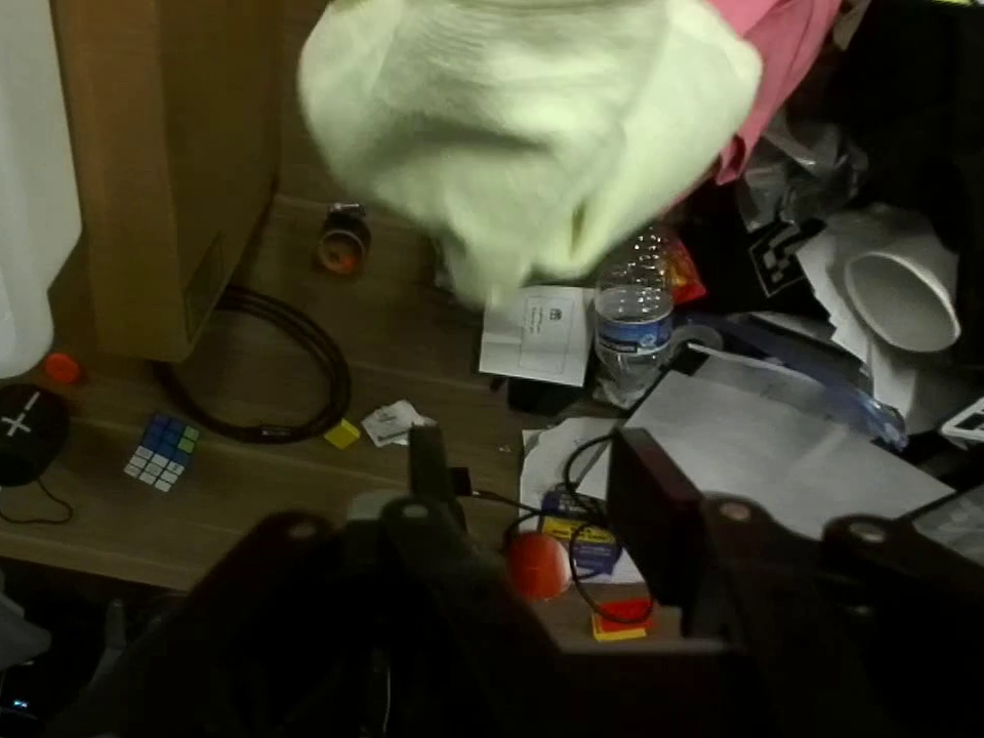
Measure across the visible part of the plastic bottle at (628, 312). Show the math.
True span ≈ 6.3 cm
Edges: (595, 311), (671, 314)
Span in pixels = √((671 − 595)² + (314 − 311)²) = 76 px
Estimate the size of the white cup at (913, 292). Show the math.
True span ≈ 7.7 cm
Edges: (849, 296), (953, 290)
Span in pixels = √((953 − 849)² + (296 − 290)²) = 104 px
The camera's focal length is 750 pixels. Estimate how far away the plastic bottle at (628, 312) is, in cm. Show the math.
Distance from the camera = focal length × true span / span in pixels = 750 × 6.3 / 76 = 62.2 cm
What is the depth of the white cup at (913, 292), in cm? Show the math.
Distance from the camera = focal length × true span / span in pixels = 750 × 7.7 / 104 = 55.5 cm
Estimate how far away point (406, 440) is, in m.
0.851
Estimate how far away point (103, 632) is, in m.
2.669
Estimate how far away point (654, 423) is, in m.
0.755
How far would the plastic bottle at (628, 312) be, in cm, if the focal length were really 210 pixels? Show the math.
Distance from the camera = focal length × true span / span in pixels = 210 × 6.3 / 76 = 17.4 cm
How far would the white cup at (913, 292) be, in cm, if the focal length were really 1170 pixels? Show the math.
Distance from the camera = focal length × true span / span in pixels = 1170 × 7.7 / 104 = 86.6 cm
